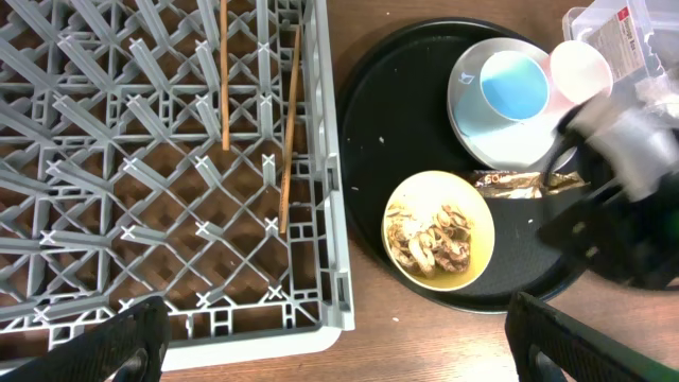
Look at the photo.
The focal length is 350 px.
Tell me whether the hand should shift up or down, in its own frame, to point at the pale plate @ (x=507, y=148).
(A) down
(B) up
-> (A) down
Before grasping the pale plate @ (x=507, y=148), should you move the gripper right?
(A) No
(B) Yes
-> (B) Yes
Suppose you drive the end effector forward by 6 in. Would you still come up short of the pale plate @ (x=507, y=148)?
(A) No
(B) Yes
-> (B) Yes
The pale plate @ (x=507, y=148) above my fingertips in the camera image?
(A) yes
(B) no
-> (A) yes
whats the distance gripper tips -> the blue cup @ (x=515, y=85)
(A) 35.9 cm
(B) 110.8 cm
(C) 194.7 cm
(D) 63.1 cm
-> (A) 35.9 cm
